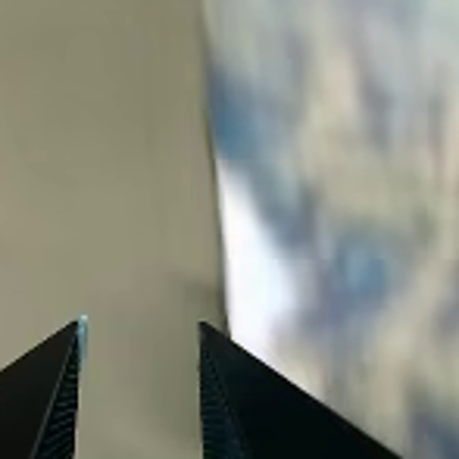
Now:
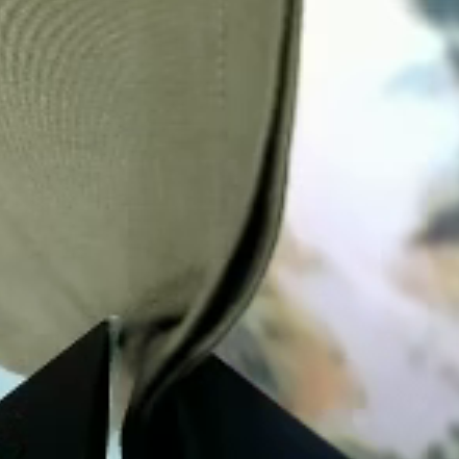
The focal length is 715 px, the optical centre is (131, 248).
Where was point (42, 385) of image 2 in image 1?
on the gripper
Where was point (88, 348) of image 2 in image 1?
on the gripper
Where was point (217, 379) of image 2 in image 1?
on the gripper
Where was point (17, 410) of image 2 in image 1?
on the gripper
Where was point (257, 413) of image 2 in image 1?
on the gripper
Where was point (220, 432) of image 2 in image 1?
on the gripper
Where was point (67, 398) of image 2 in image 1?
on the gripper
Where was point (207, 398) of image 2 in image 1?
on the gripper
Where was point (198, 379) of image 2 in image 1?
on the gripper
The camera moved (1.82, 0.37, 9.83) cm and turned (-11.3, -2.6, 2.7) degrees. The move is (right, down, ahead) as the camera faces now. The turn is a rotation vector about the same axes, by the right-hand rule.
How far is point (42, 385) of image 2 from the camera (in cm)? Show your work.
Same point in image 1: it moves with the camera, so can't triangulate
Depth ≈ 12.9 cm
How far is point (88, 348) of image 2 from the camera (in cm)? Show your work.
Same point in image 1: it moves with the camera, so can't triangulate
Depth ≈ 14.8 cm
